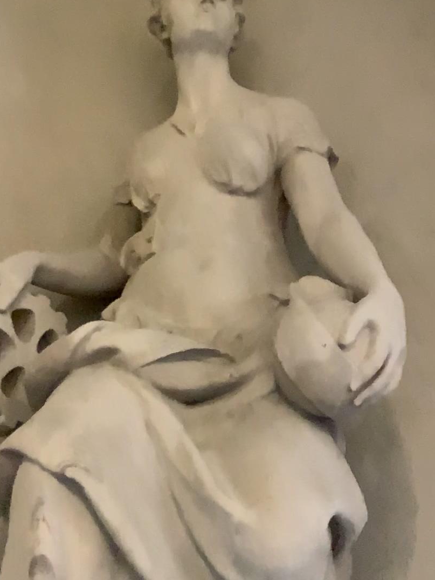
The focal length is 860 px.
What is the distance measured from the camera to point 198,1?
10.4ft

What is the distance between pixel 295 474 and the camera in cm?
223

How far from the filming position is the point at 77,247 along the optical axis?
3564 mm

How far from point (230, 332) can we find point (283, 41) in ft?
5.87

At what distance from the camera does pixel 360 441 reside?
10.8 ft

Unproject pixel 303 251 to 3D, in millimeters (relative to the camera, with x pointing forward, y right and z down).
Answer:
(3289, 330, -146)

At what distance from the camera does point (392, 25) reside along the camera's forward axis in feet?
12.3

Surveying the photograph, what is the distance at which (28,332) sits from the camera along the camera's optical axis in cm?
294

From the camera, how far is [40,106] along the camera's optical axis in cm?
375

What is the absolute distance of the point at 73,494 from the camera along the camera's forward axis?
2.06 metres

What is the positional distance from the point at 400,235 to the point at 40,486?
76.9 inches

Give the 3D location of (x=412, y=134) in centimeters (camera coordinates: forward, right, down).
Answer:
(356, 82, -65)

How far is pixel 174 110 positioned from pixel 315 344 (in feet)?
5.03

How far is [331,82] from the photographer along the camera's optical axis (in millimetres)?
3767

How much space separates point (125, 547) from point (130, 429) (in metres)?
0.32

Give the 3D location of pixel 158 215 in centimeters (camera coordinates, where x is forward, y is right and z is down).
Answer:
(305, -21, -26)
